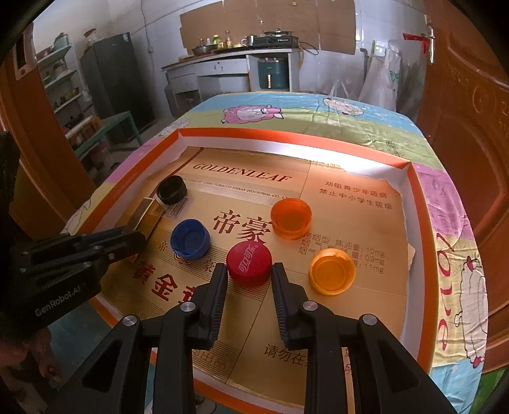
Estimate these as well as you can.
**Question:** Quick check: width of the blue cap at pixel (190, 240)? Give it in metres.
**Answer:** 0.030 m

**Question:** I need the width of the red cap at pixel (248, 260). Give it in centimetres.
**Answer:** 2.8 cm

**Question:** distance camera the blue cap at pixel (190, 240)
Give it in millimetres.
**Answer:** 148 mm

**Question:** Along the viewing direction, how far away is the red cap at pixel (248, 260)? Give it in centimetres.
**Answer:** 12.1 cm

